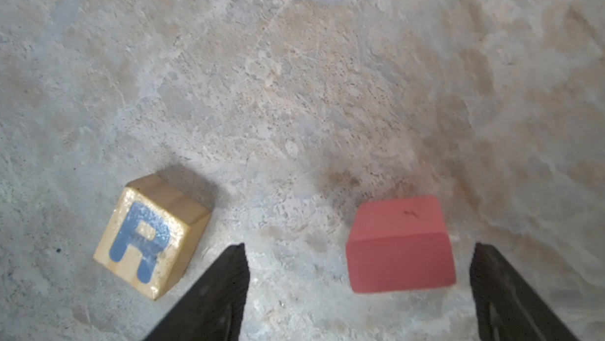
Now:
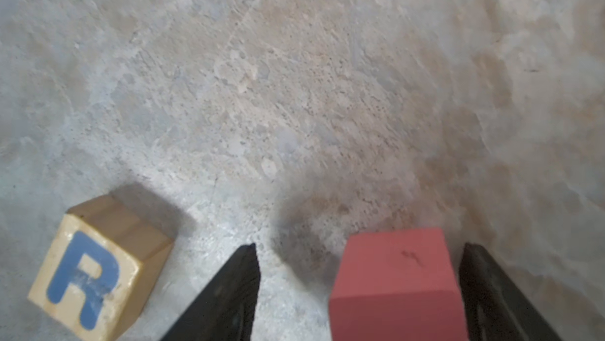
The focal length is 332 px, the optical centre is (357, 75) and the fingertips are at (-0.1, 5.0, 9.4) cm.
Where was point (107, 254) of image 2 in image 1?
[160, 220]
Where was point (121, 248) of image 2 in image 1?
[171, 215]
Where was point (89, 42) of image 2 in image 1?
[139, 46]
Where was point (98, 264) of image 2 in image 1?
[152, 228]
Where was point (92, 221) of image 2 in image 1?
[146, 193]
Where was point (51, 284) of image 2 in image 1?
[113, 246]
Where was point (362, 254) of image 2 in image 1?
[371, 214]
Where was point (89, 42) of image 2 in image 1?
[139, 45]
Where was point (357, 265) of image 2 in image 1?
[367, 221]
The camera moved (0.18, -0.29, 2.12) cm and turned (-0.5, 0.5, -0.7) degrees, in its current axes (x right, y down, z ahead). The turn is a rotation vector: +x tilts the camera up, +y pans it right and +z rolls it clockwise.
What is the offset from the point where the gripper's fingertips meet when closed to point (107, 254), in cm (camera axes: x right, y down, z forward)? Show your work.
Match in image 1: (160, 220)
Lens distortion: small
With the camera's turn undone = (160, 220) rotated by (0.5, -0.5, 0.7) degrees = (155, 215)
Parallax in x = 155 - 107 = 48 px
Pixels from centre = 155 - 357 = -202 px
Depth = (focal length × move right - pixels from centre × move ahead) / parallax = (332 × 0.18 - (-202) × 2.12) / 48 = (59.76 - (-428.24)) / 48 = 488 / 48 = 10.2 cm
Right of the camera ≈ -7.7 cm
Down from the camera ≈ 5.1 cm
Offset = (right, down, depth) - fingertips = (-7.7, 5.1, 10.2) - (-0.1, 5.0, 9.4) = (-7.6, 0.1, 0.8) cm
Between the fingers? no
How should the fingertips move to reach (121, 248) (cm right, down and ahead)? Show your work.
Match in image 1: (171, 215)
Lens distortion: small
With the camera's turn undone = (171, 215) rotated by (0.5, -0.5, 0.7) degrees = (166, 210)
Parallax in x = 166 - 121 = 45 px
Pixels from centre = 166 - 357 = -191 px
Depth = (focal length × move right - pixels from centre × move ahead) / parallax = (332 × 0.18 - (-191) × 2.12) / 45 = (59.76 - (-404.92)) / 45 = 464.68 / 45 = 10.3 cm
Right of the camera ≈ -7.3 cm
Down from the camera ≈ 5.0 cm
Offset = (right, down, depth) - fingertips = (-7.3, 5.0, 10.3) - (-0.1, 5.0, 9.4) = (-7.2, 0.0, 0.9) cm
Between the fingers? no
